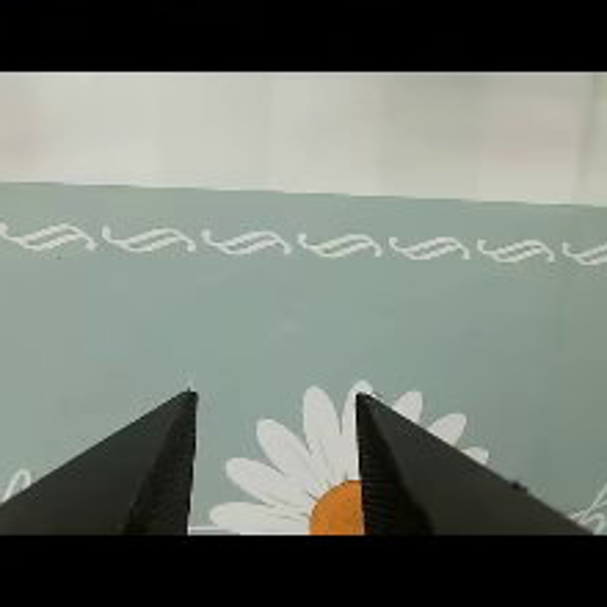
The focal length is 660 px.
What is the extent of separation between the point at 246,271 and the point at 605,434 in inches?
6.52

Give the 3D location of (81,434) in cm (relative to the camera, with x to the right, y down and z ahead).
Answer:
(-8.1, 4.8, 24.0)

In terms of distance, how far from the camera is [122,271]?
23.2 cm

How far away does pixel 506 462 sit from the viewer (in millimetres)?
274

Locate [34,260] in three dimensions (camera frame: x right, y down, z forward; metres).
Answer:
(-0.092, -0.015, 0.226)

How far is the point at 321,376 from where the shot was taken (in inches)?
9.93

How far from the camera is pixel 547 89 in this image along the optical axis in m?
0.25

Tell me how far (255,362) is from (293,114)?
0.09 metres

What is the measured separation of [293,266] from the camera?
0.794 ft

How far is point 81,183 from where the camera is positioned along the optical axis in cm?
22.4

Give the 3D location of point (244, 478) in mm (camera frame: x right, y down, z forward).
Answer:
(-23, 68, 255)

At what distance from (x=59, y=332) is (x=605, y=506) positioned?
9.25 inches

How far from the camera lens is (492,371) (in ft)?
0.87

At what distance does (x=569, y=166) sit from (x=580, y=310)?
57 millimetres

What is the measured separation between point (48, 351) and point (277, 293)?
3.31 inches

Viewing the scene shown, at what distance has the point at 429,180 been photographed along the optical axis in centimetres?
24.5

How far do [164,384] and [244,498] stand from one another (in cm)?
5.6

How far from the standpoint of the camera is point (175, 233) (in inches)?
9.14
